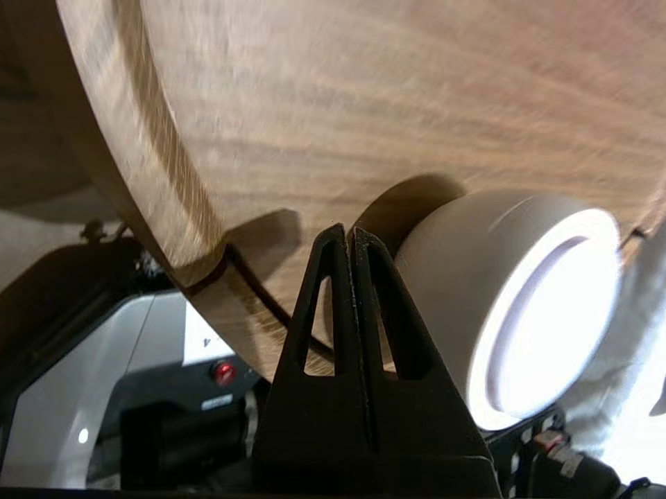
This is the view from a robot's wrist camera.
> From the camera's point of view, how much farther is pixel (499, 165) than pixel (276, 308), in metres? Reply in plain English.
The gap is 0.052 m.
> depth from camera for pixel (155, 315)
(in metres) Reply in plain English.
Somewhere near 0.498 m.
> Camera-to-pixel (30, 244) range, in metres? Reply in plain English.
I'd estimate 0.656 m.
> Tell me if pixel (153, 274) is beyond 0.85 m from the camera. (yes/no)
No
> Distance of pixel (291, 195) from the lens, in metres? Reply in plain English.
About 0.133 m from the camera.
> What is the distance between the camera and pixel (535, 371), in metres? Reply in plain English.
Close to 0.140 m.
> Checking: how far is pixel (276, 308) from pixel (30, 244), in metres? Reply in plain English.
0.677 m or so.
